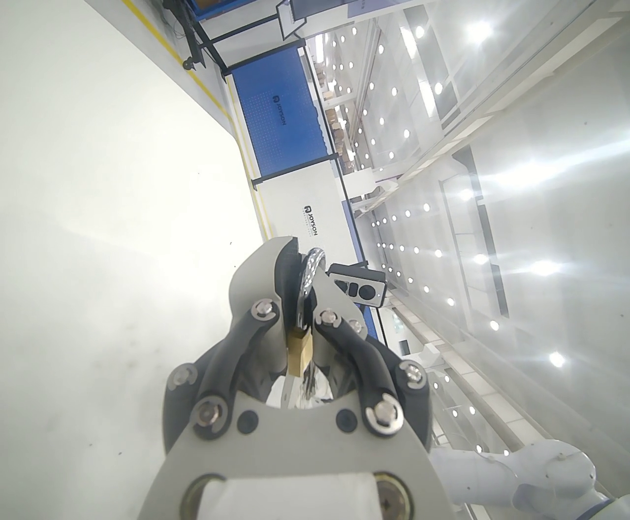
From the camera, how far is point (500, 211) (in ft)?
13.689

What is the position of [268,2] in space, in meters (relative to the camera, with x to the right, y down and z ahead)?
(-0.364, -2.516, 2.125)

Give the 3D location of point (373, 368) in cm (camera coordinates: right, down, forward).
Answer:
(2.2, 3.6, 7.6)

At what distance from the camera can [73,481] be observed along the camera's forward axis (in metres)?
0.123

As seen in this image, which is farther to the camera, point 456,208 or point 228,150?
point 456,208

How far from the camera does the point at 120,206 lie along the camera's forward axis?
21.9 centimetres

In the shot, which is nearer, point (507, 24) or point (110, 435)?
point (110, 435)

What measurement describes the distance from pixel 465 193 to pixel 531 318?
2755mm

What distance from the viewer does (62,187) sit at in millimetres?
167

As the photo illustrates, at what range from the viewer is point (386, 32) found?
519.6cm

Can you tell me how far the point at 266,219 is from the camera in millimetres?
3187

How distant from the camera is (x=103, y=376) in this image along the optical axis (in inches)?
6.47

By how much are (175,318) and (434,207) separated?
698.3 centimetres

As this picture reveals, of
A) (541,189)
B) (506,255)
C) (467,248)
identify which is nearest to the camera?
(541,189)

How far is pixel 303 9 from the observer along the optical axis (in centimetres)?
186.7

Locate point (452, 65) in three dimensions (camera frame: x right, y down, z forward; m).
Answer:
(2.738, -3.613, 4.116)

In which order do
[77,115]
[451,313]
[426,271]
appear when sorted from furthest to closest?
1. [426,271]
2. [451,313]
3. [77,115]

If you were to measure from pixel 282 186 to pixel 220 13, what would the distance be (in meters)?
1.831

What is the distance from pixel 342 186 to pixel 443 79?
149.68 inches

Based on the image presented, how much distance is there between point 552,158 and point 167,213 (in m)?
4.813

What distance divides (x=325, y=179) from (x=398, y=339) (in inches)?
243.53

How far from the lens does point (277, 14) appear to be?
6.710 ft

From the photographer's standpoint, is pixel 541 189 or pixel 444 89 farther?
pixel 444 89
